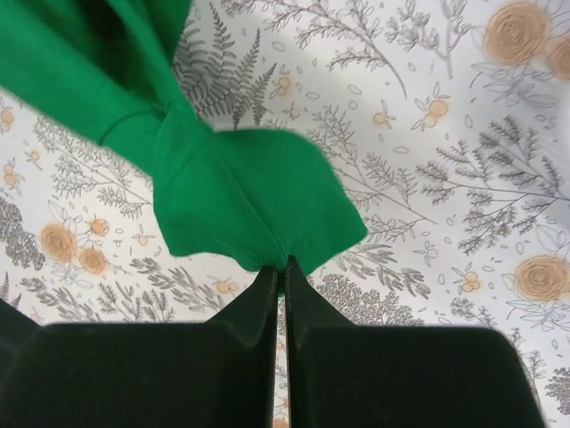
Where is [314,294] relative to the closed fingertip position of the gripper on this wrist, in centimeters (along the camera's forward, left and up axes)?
(-5.0, -1.0, -0.3)

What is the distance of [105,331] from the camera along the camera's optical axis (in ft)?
0.110

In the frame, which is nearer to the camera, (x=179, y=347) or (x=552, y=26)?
(x=179, y=347)

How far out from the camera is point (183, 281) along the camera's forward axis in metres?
0.337

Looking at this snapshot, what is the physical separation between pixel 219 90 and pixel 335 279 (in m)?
0.186

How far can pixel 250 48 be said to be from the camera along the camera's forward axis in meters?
0.271

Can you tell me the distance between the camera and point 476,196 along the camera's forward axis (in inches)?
10.50

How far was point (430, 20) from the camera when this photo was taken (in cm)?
24.3

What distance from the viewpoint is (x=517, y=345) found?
0.291 metres

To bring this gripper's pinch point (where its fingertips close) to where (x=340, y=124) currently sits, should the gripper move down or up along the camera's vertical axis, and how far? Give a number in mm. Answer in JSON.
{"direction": "up", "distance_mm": 92}

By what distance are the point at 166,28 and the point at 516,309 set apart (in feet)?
1.179

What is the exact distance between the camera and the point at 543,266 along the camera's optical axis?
27.0 cm

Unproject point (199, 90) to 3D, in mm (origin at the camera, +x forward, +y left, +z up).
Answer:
(287, 71, 105)

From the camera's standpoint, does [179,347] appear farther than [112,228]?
No

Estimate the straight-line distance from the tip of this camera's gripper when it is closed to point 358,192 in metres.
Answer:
0.153

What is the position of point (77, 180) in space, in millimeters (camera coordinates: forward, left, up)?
(331, 198, 36)

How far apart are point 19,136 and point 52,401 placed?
39.4cm

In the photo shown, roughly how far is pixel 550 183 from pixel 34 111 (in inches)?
17.29

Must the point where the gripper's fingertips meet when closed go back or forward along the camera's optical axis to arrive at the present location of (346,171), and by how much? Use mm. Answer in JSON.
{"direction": "forward", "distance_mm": 132}

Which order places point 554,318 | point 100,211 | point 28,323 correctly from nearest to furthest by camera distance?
1. point 554,318
2. point 100,211
3. point 28,323

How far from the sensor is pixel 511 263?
0.274m

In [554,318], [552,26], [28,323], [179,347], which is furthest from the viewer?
[28,323]

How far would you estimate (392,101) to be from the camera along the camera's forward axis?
0.261 metres

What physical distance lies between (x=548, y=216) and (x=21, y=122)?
0.460 m

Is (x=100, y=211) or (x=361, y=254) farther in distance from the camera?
(x=100, y=211)

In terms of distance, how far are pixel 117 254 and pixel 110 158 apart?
3.72 inches

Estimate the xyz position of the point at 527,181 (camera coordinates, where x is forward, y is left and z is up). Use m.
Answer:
(0.257, -0.180, 0.027)
